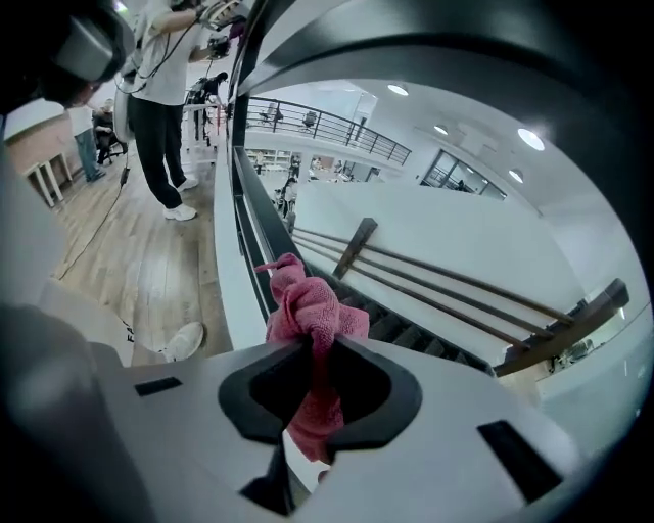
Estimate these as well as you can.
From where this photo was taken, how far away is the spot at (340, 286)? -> Maybe 237.3 cm.
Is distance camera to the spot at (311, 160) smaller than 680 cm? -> yes
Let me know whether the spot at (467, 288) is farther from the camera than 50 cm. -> yes
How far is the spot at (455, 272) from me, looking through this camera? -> Close to 117.3 cm.
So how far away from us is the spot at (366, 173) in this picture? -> Roughly 900.6 cm.
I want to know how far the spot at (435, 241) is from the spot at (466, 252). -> Somewhere around 30.5 cm.
